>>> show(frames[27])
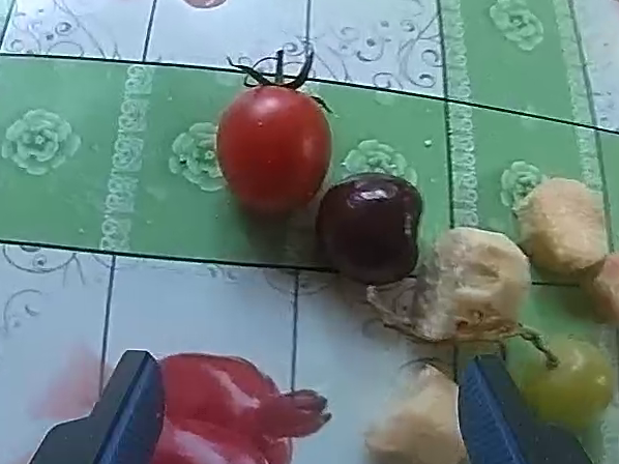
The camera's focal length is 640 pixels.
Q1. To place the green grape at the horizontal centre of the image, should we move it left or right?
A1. left

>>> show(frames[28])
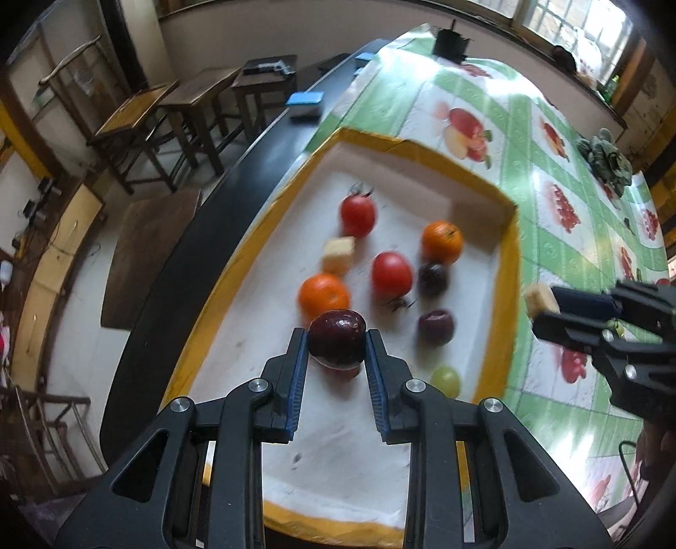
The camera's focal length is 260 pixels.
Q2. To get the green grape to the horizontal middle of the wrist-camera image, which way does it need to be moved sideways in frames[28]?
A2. left

